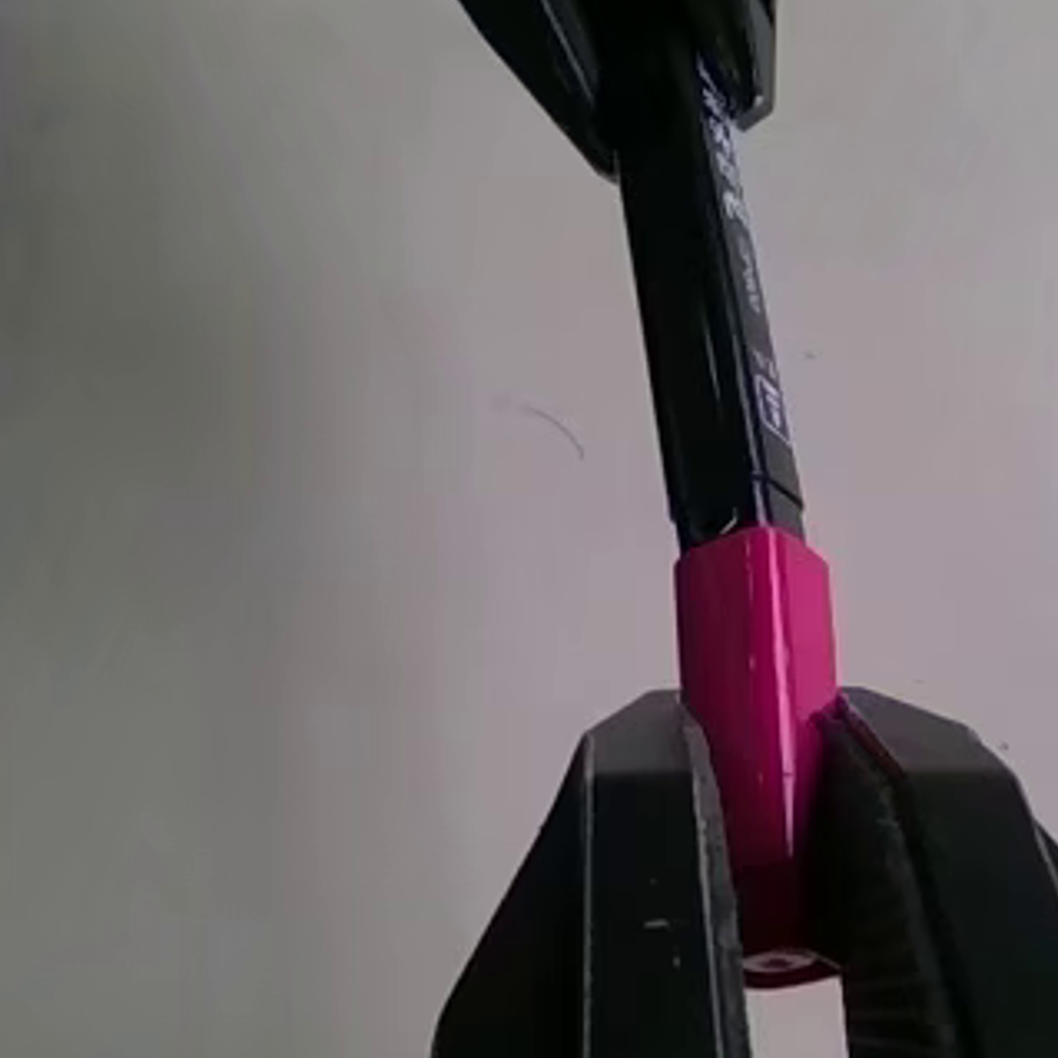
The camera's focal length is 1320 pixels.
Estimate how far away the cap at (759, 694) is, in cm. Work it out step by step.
Physical span ≈ 3.3 cm
Opposite edges: (748, 525), (780, 982)
Span in pixels = √((780 - 748)² + (982 - 525)²) = 458 px
Depth = focal length × physical span / span in pixels = 1320 × 3.3 / 458 = 9.5 cm
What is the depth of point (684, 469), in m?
0.10
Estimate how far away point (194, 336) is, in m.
0.22
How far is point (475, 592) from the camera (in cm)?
18.2
